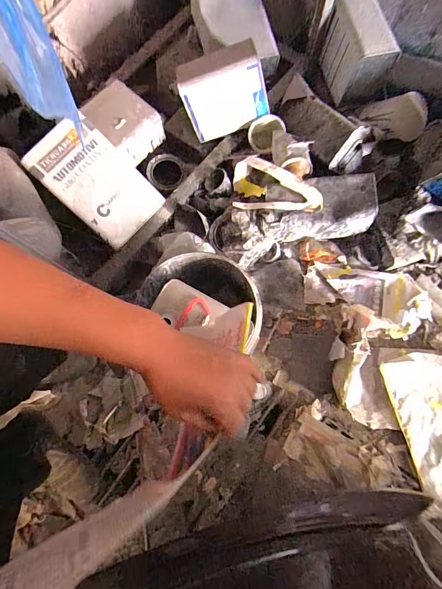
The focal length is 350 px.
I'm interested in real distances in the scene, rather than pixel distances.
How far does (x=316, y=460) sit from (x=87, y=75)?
4.168ft

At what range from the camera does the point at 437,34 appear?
0.895 m

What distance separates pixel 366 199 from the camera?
816 mm

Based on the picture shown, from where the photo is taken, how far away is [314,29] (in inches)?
35.90

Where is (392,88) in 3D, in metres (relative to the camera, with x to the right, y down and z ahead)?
(0.515, -0.619, 1.037)

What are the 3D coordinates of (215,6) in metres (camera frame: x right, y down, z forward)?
(-0.014, -0.734, 0.880)

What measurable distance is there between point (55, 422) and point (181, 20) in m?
1.180

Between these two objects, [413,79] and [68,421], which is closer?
[68,421]

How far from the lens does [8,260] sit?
0.931 feet

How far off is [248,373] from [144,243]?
1.828 ft

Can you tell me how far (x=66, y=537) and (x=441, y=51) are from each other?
4.346 ft

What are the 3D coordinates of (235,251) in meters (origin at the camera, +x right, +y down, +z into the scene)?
(0.034, -0.104, 0.842)

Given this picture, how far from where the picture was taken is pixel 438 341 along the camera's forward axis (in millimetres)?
926

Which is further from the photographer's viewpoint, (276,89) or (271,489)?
(276,89)

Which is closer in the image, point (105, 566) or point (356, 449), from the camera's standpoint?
point (105, 566)

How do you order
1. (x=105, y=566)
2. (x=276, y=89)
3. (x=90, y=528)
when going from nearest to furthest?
1. (x=90, y=528)
2. (x=105, y=566)
3. (x=276, y=89)

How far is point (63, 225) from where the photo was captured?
36.76 inches

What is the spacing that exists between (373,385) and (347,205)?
46.8 centimetres

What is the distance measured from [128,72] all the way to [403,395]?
121.9 cm

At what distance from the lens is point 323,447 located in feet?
2.812

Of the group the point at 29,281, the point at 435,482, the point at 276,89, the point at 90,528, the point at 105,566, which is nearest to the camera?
the point at 29,281

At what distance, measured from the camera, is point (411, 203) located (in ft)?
2.799

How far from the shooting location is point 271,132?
895 millimetres
